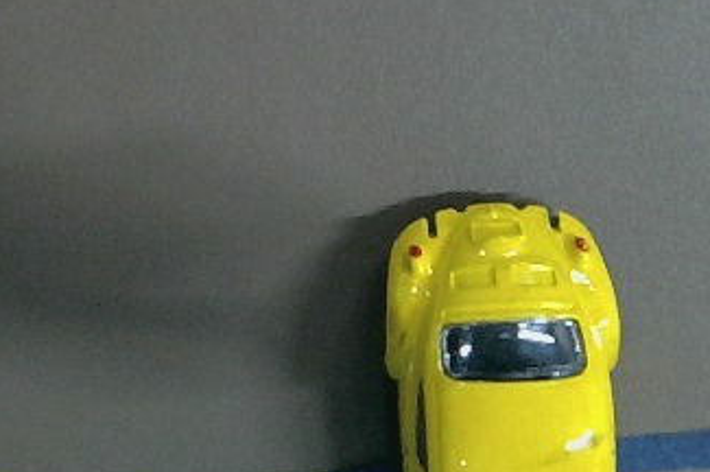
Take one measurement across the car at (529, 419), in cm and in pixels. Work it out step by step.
Physical size ≈ 4.0 cm
Edge pixels: (401, 420), (613, 419)
Apparent size = √((613 − 401)² + (420 − 419)²) = 212 px
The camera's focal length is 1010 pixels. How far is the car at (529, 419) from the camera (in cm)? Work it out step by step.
Depth = focal length × physical size ÷ apparent size = 1010 × 4.0 ÷ 212 = 19.1 cm
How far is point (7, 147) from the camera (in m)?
0.22
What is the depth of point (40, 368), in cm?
23.4
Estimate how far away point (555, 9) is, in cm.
20.8
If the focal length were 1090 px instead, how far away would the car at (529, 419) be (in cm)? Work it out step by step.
Depth = focal length × physical size ÷ apparent size = 1090 × 4.0 ÷ 212 = 20.6 cm
